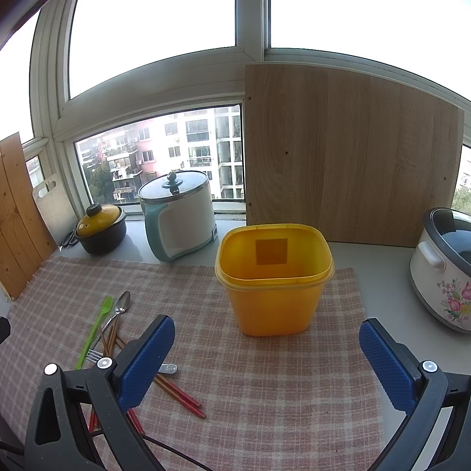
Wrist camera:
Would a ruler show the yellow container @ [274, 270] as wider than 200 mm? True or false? false
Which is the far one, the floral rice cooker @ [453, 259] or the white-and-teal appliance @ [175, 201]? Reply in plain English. Of the floral rice cooker @ [453, 259] and the white-and-teal appliance @ [175, 201], the more remote from the camera is the white-and-teal appliance.
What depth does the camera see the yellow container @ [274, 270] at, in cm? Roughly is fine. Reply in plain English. Looking through the camera, the yellow container @ [274, 270] is about 37 cm away.
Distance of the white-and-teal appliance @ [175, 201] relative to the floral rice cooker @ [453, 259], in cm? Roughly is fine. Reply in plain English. The distance from the floral rice cooker @ [453, 259] to the white-and-teal appliance @ [175, 201] is 51 cm.
